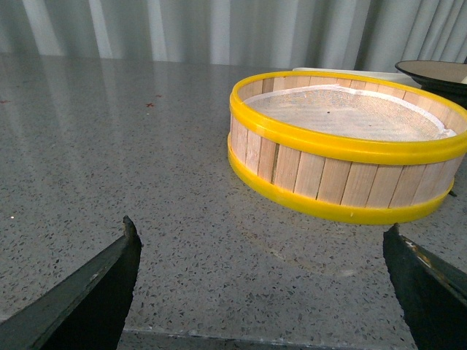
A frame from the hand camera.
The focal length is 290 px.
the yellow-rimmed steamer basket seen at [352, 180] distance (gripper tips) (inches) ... 5
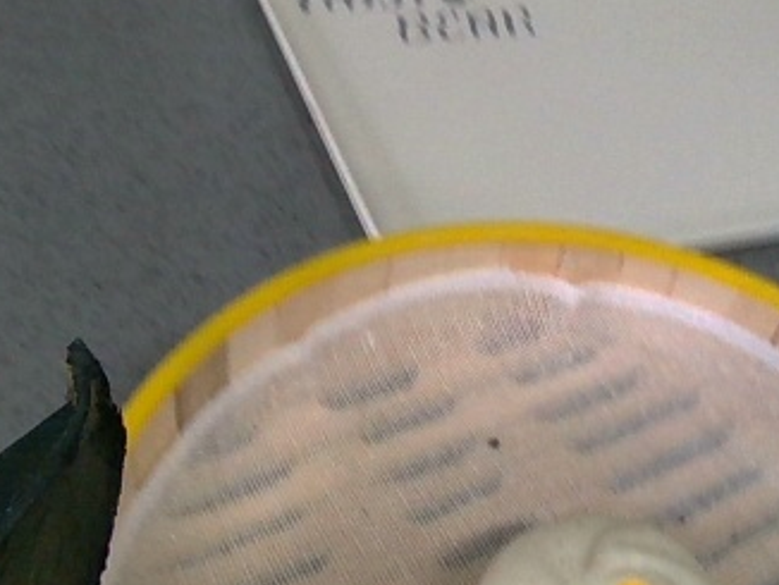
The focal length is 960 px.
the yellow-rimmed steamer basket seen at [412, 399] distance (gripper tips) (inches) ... 7
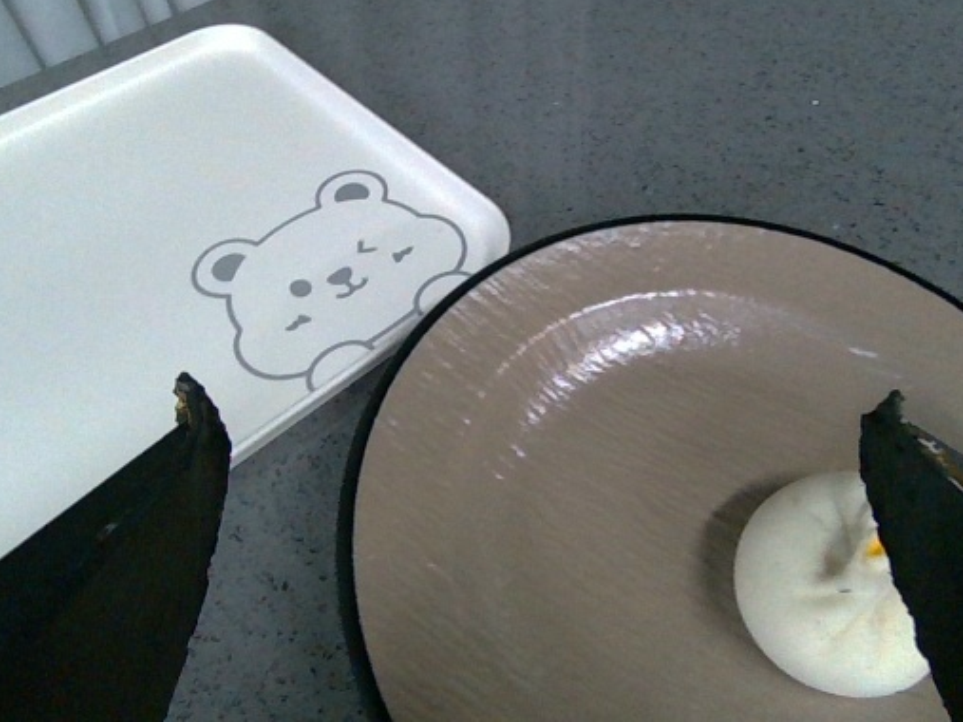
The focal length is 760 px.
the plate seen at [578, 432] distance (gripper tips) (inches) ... 6
